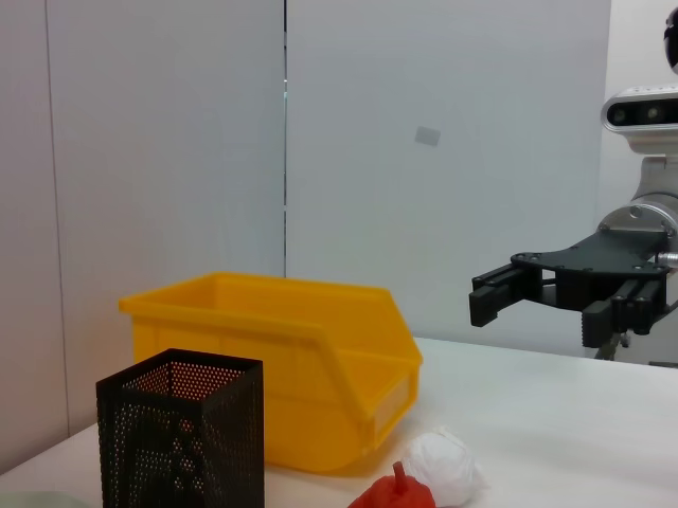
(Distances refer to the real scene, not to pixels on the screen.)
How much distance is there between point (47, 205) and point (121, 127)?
0.113m

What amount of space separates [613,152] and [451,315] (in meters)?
1.798

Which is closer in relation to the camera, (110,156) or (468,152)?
(110,156)

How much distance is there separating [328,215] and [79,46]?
425mm

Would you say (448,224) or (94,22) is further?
(448,224)

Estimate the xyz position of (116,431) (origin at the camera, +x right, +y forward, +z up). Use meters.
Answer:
(-0.124, 0.373, -0.100)

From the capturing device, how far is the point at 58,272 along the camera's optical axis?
54.3 cm

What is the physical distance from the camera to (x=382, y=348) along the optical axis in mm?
580

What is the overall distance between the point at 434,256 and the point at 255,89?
0.317m

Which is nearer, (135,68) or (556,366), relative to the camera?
(135,68)

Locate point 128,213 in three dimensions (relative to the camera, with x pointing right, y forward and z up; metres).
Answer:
(-0.193, 0.618, 0.041)

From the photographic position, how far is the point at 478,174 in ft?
2.682

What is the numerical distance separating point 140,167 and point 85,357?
0.186 m

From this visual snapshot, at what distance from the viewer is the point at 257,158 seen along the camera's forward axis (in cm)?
84.4

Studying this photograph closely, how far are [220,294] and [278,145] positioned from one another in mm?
320

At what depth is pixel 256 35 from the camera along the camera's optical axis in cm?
82.1

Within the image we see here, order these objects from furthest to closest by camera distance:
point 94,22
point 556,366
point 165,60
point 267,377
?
1. point 556,366
2. point 165,60
3. point 94,22
4. point 267,377

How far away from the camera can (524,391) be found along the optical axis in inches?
26.49

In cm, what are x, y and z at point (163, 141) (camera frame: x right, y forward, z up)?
(-17.1, 65.9, 11.8)

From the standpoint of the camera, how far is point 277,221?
906 mm

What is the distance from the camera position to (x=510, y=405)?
2.079 feet

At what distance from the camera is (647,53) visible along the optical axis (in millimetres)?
2280

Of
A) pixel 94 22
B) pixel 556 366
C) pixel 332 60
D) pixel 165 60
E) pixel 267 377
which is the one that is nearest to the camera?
pixel 267 377
